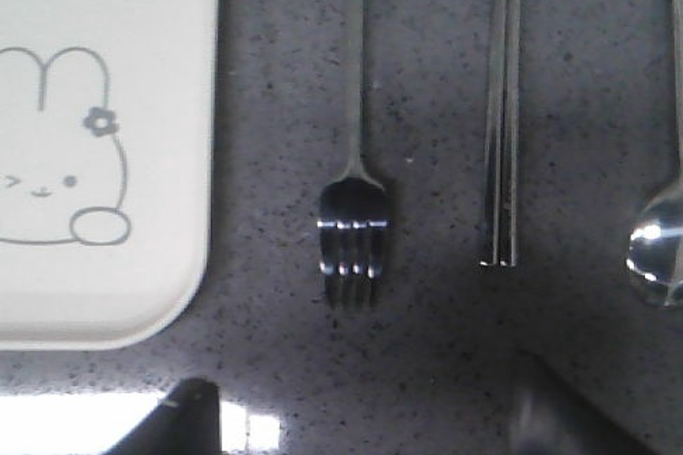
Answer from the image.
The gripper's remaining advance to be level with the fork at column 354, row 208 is fourteen centimetres.
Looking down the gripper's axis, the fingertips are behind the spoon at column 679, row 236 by fourteen centimetres.
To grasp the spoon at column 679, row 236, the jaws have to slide right.
